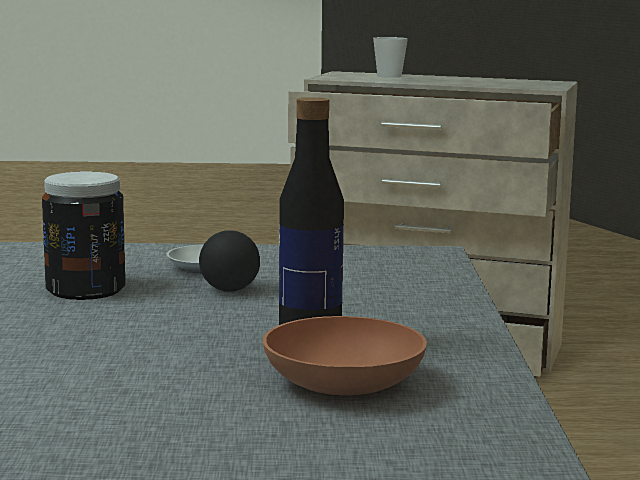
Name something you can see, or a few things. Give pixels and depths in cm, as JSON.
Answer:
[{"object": "ball", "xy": [229, 260], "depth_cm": 127.8}, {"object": "bottle", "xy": [311, 222], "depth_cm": 109.1}]

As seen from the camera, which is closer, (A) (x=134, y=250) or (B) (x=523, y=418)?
(B) (x=523, y=418)

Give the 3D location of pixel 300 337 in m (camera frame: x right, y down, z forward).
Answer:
(-0.018, 0.088, 1.080)

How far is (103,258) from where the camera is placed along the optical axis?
1268 mm

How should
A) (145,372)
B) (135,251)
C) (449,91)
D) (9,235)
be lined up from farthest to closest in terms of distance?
(9,235)
(449,91)
(135,251)
(145,372)

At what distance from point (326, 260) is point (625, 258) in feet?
10.16

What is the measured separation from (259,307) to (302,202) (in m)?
0.20

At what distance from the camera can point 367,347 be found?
108.3 centimetres

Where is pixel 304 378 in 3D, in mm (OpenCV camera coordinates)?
(-13, 113, 977)

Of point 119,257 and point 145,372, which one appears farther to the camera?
point 119,257

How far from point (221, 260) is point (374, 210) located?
168.4 centimetres

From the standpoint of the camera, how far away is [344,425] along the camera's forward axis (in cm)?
94.3

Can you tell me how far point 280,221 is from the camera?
1.11 m

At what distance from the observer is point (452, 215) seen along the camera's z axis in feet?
9.46

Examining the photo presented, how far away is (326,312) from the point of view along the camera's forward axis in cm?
111.5

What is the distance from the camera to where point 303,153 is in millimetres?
1093

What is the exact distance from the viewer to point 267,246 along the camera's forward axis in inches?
59.85

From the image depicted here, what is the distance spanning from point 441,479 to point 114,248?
549 mm
